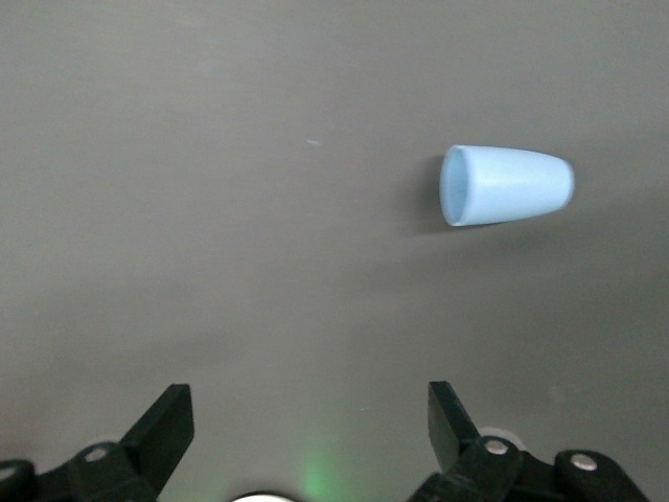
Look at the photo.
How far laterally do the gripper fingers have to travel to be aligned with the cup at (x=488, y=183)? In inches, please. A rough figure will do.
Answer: 6 inches to the right.
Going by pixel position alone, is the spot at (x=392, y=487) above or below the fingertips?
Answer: Below.
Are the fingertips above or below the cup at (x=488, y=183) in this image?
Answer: Below.
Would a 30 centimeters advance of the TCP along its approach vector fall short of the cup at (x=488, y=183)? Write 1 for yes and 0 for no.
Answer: 0
